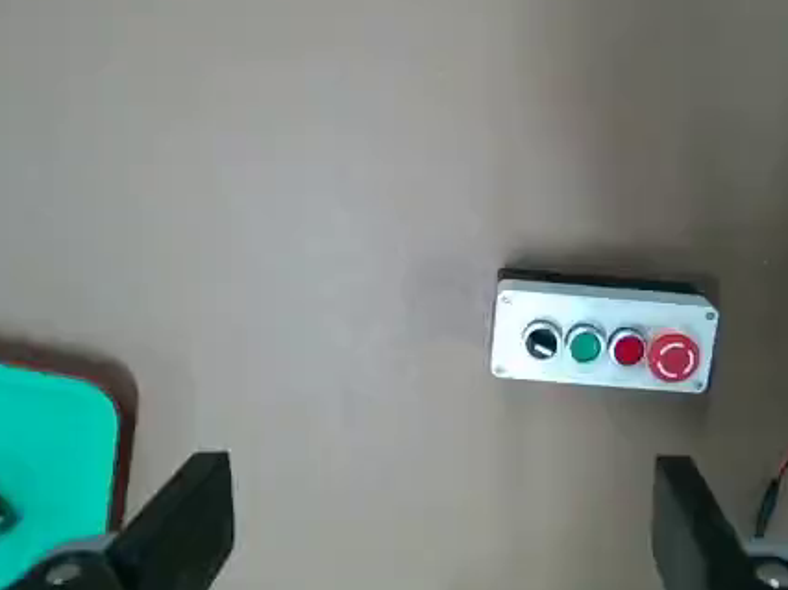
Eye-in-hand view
Question: How far sideways must you move the gripper to be aligned with the red button at <674, 357>? (in inches) Roughly is fine.
Answer: right: 6 inches

Question: Sideways distance, fingertips to the green button at <583, 344>? (in inches) Roughly is fine.
Answer: right: 3 inches

Question: how far in front of the tool tip is the green button at <583, 344>, along the approach
(in inches) Roughly is fine.
Answer: 15 inches

Question: Work out how far the red button at <674, 357> is from the camera's viewpoint. (in inches) Roughly is fine.
Answer: 21 inches

